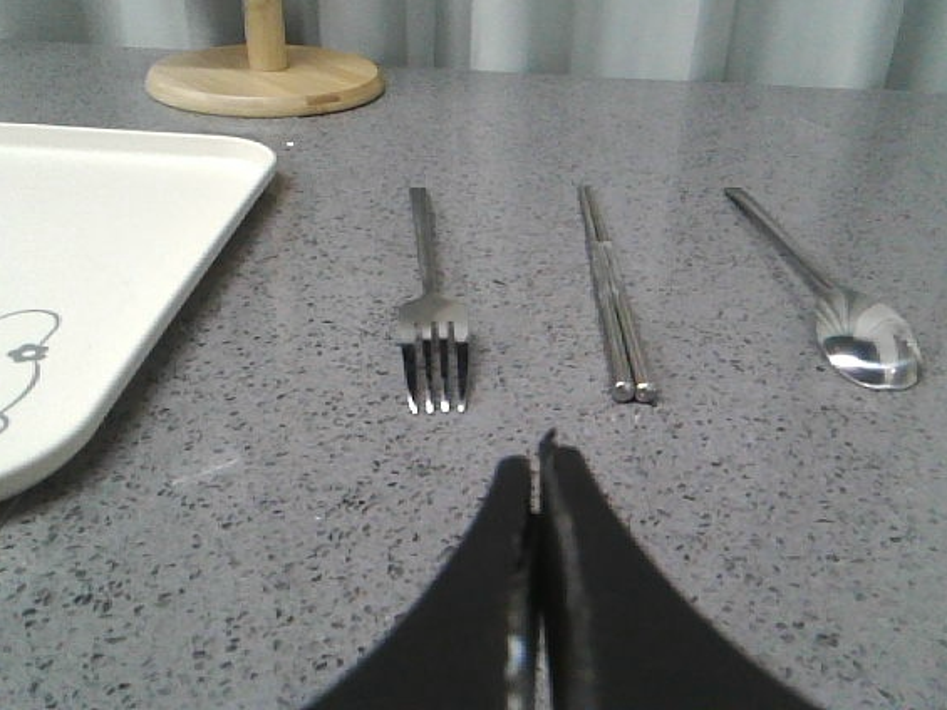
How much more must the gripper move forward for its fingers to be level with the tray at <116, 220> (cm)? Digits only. 24.4
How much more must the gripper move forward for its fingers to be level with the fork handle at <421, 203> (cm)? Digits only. 28.4
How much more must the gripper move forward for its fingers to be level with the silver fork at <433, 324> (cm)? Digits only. 16.6
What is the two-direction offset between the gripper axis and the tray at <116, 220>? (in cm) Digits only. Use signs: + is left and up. +18.0, -2.6
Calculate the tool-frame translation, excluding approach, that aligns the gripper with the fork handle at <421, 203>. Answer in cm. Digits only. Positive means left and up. +5.5, -2.9
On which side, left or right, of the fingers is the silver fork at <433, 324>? left
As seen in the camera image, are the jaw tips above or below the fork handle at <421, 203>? below
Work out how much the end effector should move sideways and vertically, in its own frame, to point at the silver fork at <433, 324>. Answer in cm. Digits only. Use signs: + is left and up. +3.7, -4.1
